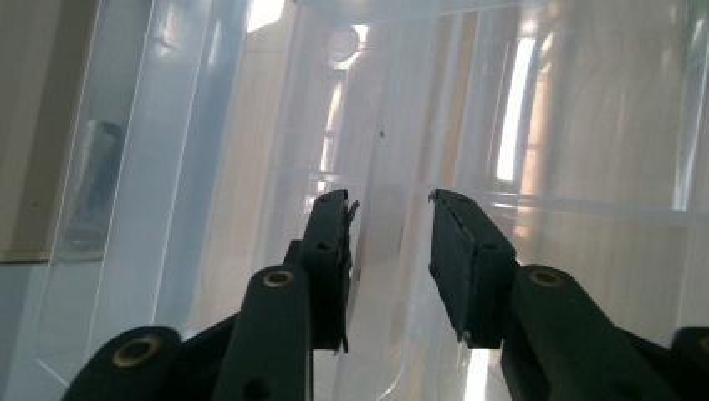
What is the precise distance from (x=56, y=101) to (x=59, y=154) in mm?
154

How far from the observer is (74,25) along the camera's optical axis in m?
1.061

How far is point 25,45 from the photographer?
975mm

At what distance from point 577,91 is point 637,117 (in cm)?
3.9

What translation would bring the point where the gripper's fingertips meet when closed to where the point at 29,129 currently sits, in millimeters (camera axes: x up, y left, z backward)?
(203, 913, -883)

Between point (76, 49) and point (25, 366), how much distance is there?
0.924 meters

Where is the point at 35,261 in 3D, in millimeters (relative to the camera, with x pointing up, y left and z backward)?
(-176, 915, -1031)

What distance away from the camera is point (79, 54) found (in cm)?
108.0

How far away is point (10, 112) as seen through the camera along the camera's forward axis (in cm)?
96.3

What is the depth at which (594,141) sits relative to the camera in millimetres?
233

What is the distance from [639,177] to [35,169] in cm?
134.2

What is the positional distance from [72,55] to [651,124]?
1375mm

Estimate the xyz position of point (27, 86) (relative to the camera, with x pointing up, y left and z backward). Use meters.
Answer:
(0.312, 0.896, -0.986)

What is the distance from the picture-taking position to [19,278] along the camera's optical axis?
0.987 metres

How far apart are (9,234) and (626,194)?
1.355m

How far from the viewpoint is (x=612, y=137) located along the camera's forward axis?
22.7 centimetres

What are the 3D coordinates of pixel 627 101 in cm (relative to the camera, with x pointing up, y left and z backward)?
(6.2, -17.0, -22.4)

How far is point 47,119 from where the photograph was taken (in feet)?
3.372

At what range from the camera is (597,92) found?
23.3 cm
